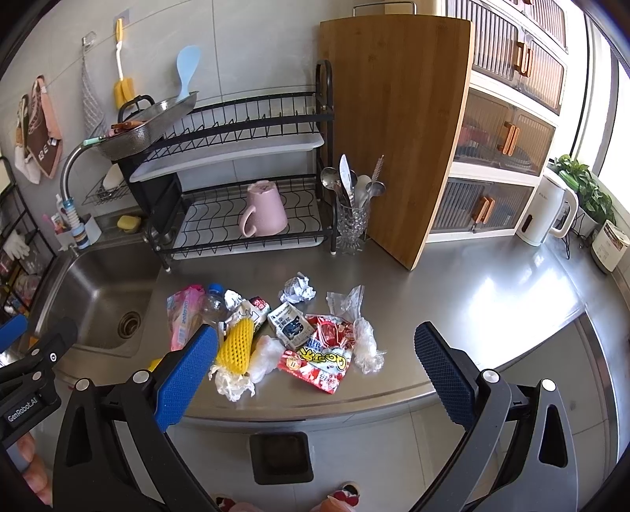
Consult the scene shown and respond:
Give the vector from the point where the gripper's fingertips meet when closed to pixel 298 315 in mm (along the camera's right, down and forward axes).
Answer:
(-28, 60, 276)

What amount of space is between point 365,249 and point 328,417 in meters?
0.368

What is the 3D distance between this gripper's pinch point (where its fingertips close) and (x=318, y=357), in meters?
0.251

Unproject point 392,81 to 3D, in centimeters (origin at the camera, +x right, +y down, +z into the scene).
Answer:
(13.2, -30.0, 31.4)

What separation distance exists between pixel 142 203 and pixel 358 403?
1.875ft

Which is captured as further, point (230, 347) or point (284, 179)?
point (284, 179)

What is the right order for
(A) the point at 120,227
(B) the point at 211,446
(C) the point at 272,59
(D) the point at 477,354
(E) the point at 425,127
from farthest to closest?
1. (B) the point at 211,446
2. (A) the point at 120,227
3. (C) the point at 272,59
4. (D) the point at 477,354
5. (E) the point at 425,127

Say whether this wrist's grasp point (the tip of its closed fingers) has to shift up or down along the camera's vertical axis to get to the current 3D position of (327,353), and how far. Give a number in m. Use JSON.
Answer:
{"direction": "down", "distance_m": 0.110}

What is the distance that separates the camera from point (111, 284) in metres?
0.716

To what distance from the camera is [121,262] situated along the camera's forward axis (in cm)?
66.3

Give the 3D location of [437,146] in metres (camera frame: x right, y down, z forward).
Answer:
(0.193, -0.176, 0.316)

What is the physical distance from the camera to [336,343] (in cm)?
37.7

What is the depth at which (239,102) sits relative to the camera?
0.480 meters

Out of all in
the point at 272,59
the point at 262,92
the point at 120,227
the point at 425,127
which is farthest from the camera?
the point at 120,227

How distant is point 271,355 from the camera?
1.113 feet

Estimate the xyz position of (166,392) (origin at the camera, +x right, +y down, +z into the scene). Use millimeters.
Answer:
(-51, 46, 63)

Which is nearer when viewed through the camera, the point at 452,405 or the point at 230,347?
the point at 452,405

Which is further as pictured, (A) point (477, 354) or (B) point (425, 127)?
(A) point (477, 354)

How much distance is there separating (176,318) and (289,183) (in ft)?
1.532

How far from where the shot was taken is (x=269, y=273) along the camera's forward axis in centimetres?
50.9

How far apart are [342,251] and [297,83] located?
426 millimetres

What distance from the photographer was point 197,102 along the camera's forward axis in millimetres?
463

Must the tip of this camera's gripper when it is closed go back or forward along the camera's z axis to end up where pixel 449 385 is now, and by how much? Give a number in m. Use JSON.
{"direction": "back", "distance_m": 0.058}

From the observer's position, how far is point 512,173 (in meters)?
0.421

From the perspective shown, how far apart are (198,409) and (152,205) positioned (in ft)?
1.427

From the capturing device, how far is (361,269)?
51.5 cm

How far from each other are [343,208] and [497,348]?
1.411 ft
